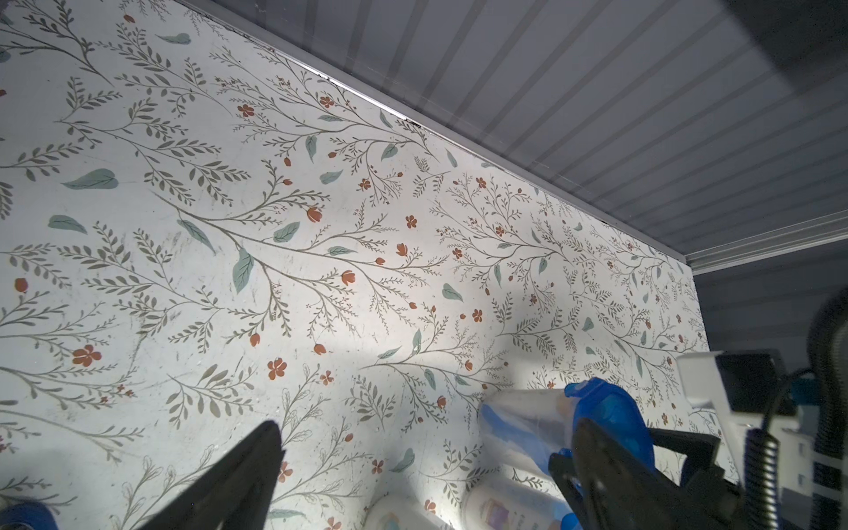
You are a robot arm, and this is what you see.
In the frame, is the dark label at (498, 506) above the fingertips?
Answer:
No.
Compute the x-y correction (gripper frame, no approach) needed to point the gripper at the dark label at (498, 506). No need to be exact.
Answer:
Right 7 centimeters, down 22 centimeters.
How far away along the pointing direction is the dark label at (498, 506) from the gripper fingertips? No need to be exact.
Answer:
9 centimeters.
